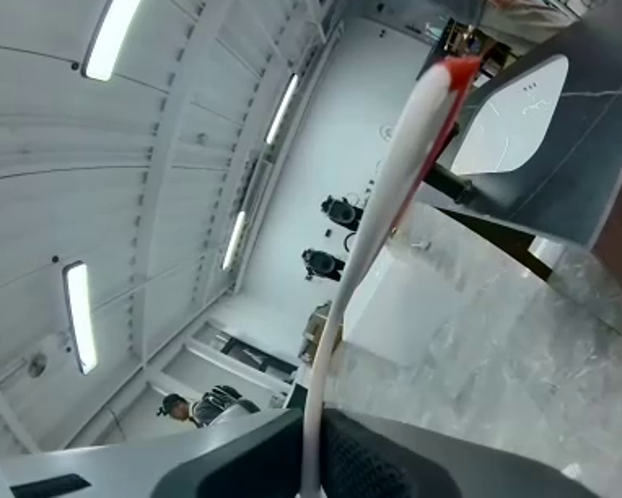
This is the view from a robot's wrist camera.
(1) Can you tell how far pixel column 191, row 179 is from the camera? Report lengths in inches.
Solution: 121.8 in, roughly.
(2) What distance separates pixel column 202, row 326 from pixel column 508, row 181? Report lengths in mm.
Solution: Straight line: 5106 mm.
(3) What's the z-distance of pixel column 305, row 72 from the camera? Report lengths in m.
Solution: Close to 4.589 m.
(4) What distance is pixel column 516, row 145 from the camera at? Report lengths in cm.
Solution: 42.6 cm from the camera.
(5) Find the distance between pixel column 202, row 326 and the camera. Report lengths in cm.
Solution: About 451.1 cm.
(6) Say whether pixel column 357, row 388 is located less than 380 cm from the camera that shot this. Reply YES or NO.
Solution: YES
